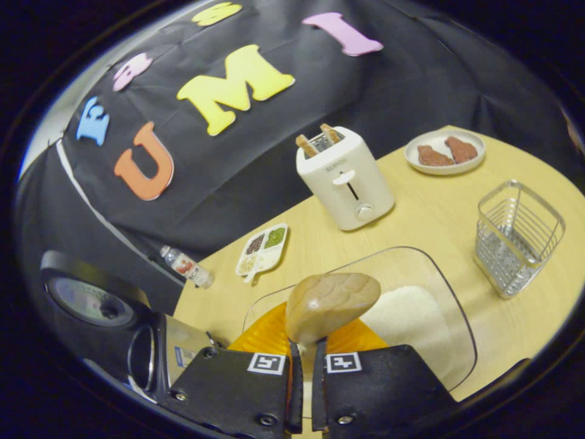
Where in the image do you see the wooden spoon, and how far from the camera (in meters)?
[331, 299], 0.072 meters

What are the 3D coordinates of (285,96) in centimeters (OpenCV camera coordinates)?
(-2.9, -44.6, 50.9)

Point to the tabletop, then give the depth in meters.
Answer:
(436,207), 0.265 meters

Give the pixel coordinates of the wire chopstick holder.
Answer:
[515, 238]

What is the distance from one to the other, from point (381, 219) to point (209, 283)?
509mm

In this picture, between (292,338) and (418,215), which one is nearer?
(292,338)

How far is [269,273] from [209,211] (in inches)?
16.89

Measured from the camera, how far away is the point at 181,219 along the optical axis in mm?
712

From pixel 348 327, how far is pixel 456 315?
0.16m

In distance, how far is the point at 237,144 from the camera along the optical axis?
0.60 meters

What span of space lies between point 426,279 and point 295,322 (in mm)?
205

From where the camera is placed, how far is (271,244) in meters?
0.48

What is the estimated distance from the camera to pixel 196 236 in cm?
75.4

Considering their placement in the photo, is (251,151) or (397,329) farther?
(251,151)

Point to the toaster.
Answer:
(344, 180)

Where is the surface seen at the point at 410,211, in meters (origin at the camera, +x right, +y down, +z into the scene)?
(0.206, -0.018, 0.301)

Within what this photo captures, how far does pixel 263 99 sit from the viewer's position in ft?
1.70

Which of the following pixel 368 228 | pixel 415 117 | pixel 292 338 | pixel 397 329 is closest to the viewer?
pixel 292 338

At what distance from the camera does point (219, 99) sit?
1.679 feet

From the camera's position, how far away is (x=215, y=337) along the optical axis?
33.6cm

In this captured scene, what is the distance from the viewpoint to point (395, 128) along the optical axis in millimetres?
533
